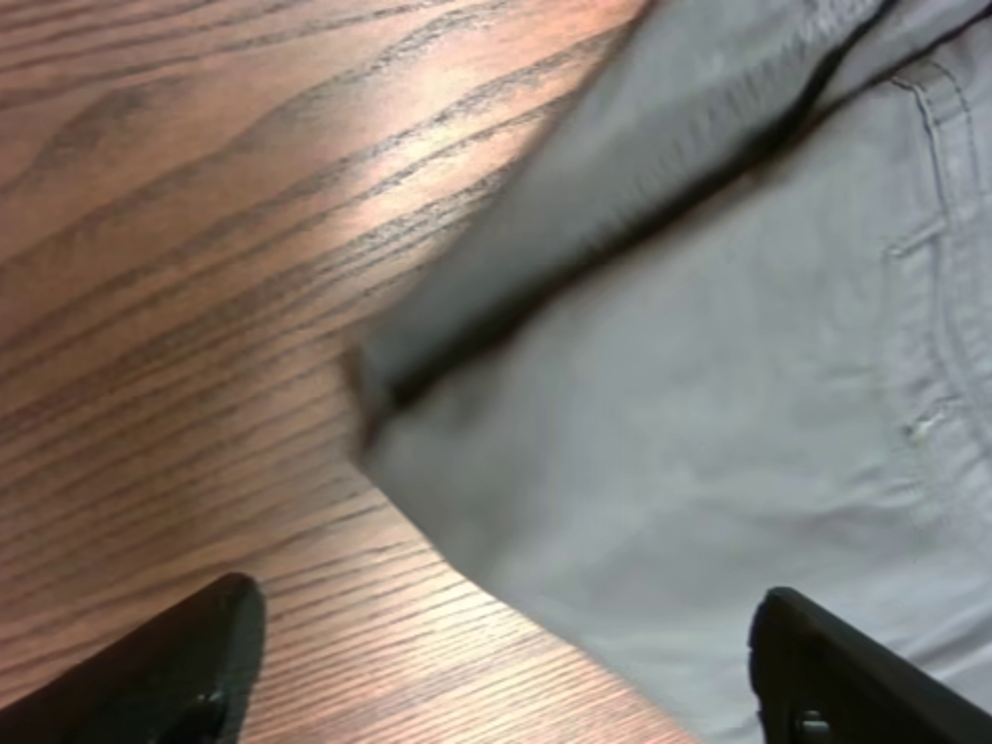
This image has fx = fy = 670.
(1) gripper to the grey cloth at (769,362): go left or go right?
Solution: right
(2) From the fingertips, how far forward (along the gripper axis) is the grey cloth at (769,362)? Answer in centimeters. Digits only.
Solution: 13.1
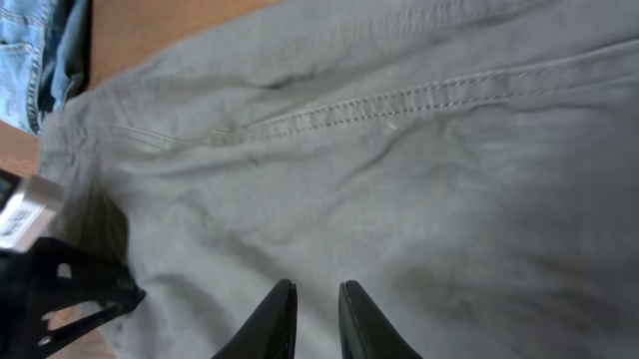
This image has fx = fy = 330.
(3) gripper to the grey cloth at (382,143): go left or go right?
Solution: right
(4) From the fingertips, how far forward (along the gripper axis) is the grey cloth at (382,143)? Answer in centimeters. Digits only.
Solution: 9.2
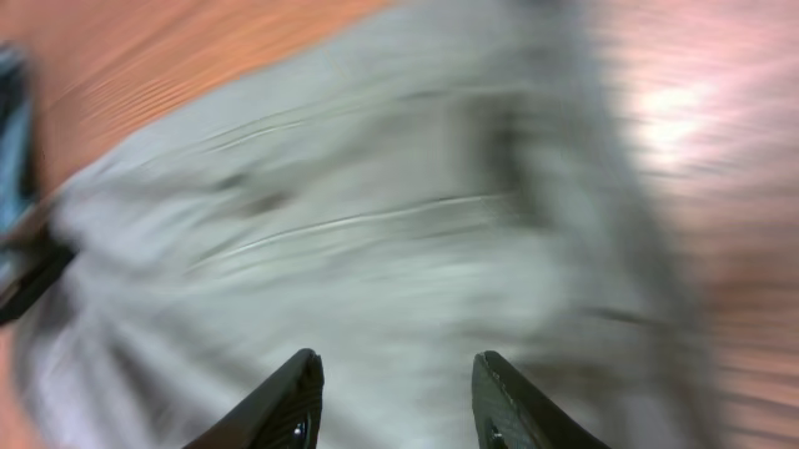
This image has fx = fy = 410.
(5) From the fingertips, how far forward (along the gripper axis) is the grey cloth at (376,211)? Answer in centimeters. Digits only.
Solution: 10.7
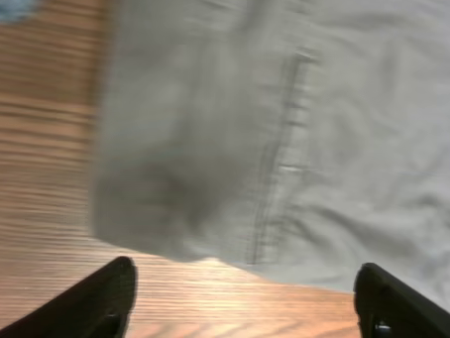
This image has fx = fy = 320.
(6) From the fingertips, how far forward (along the gripper axis) is the cloth at (331,133)? Answer in centimeters. Digits only.
Solution: 13.4
